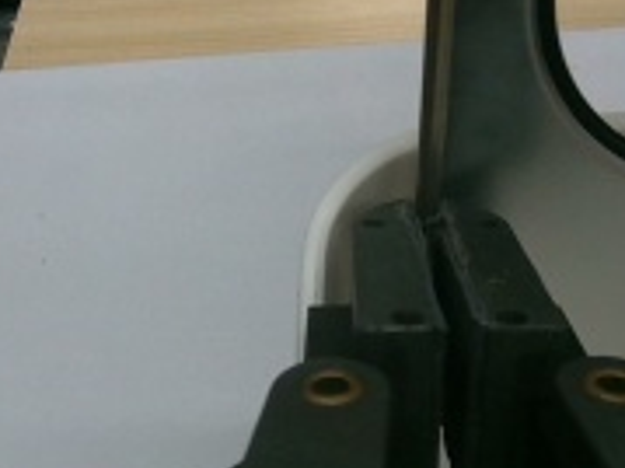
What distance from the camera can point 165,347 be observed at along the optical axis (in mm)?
203

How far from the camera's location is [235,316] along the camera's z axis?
8.06 inches

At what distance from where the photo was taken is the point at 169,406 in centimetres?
19.5

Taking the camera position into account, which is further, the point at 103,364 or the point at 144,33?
the point at 144,33

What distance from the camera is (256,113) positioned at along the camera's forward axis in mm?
238

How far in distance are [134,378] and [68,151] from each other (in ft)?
0.263

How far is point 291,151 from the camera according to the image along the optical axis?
229mm

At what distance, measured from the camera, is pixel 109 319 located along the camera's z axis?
0.686 feet

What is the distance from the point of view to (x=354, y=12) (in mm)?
281

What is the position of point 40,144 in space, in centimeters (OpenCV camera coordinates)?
(-8.5, -2.8, 24.2)

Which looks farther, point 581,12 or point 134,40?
point 134,40

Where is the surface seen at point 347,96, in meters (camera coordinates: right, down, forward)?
(0.011, -0.043, 0.237)

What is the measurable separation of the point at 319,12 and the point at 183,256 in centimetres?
11.9

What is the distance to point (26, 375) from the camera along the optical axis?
20.4cm

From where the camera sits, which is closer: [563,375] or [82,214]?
[563,375]

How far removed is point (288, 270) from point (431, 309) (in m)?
0.129

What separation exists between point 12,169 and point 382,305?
18.7 centimetres

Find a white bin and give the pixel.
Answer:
[347,183]
